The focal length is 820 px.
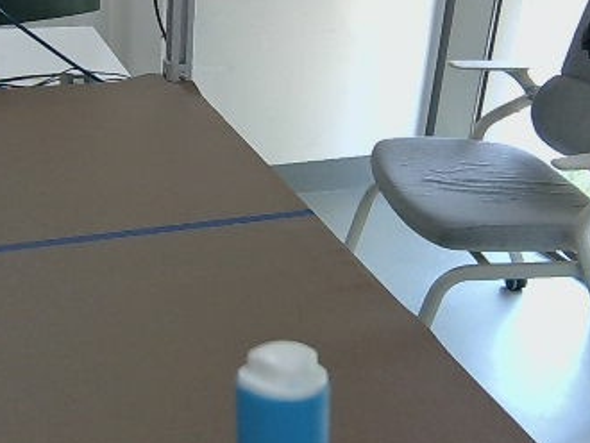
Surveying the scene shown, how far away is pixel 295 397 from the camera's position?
6.09 inches

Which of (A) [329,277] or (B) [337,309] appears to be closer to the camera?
(B) [337,309]

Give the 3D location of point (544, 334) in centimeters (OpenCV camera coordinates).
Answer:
(63.1, 28.5, 221.7)

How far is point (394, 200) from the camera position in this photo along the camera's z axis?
72.92 inches

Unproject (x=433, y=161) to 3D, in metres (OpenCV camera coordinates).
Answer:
(0.324, -0.143, 1.982)

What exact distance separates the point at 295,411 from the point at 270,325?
0.432 metres

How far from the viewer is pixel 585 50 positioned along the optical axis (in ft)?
6.521

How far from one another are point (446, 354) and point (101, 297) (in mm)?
243

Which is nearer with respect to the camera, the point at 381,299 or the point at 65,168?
the point at 381,299

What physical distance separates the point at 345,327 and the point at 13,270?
252mm

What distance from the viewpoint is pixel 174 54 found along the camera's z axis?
102.4 centimetres

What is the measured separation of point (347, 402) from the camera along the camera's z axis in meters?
0.520

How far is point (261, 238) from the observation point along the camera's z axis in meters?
0.697

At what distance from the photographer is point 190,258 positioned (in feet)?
2.152

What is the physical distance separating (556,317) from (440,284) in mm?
691

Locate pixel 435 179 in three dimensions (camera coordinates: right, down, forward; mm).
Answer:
(313, -96, 1897)

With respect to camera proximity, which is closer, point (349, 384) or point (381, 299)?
point (349, 384)

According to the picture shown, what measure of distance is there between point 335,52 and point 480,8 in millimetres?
533

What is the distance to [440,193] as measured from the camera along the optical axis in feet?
6.006

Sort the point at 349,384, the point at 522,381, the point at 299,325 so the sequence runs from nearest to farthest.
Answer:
the point at 349,384 < the point at 299,325 < the point at 522,381

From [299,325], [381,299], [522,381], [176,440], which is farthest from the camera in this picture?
[522,381]

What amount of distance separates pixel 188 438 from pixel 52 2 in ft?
2.894

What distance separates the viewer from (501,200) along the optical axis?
181.8cm
